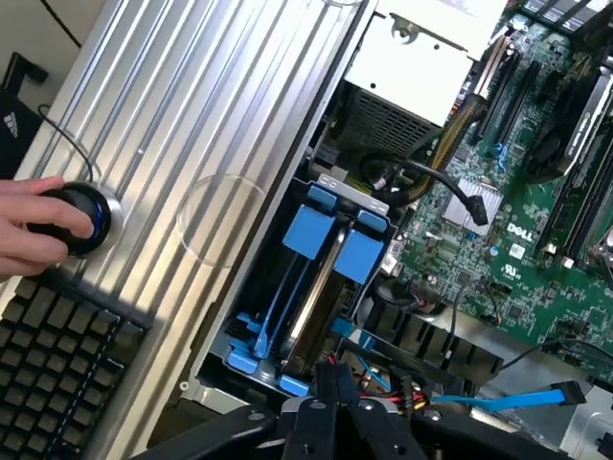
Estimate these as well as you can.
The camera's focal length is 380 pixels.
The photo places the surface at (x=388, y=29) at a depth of 0.21 metres.
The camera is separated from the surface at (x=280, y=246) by 0.25 metres.
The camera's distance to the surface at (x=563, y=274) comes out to 0.36 metres.
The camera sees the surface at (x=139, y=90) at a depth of 0.38 metres.
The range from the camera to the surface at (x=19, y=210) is 0.28 metres.
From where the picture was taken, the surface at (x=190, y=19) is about 0.38 metres away.
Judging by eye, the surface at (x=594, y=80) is 0.30 metres from the camera.
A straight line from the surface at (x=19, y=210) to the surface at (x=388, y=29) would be 0.29 metres long.
